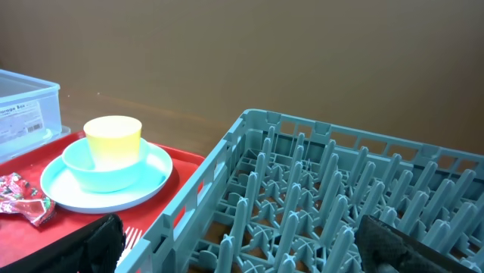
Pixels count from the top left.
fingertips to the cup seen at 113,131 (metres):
0.331
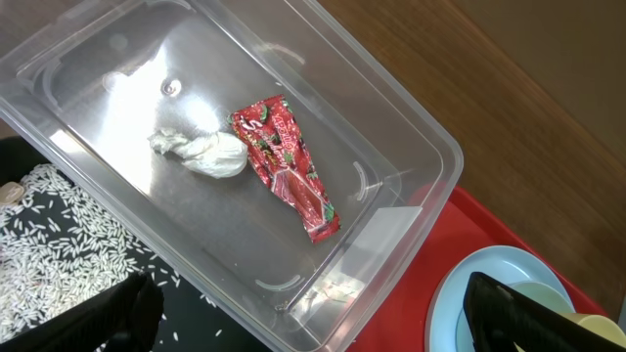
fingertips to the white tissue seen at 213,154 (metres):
0.175
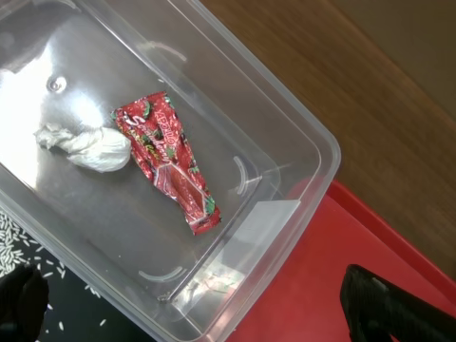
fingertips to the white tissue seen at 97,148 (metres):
0.176
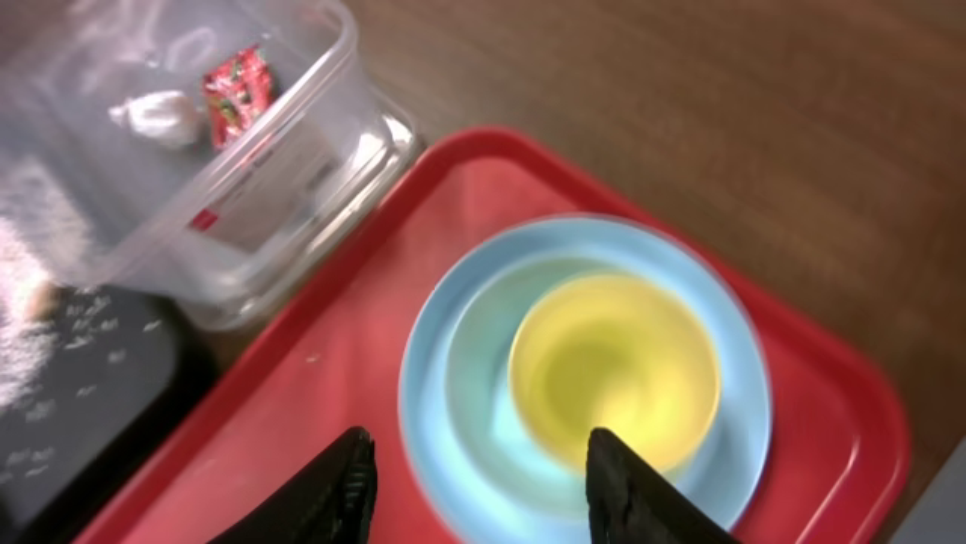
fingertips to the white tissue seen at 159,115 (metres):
0.333
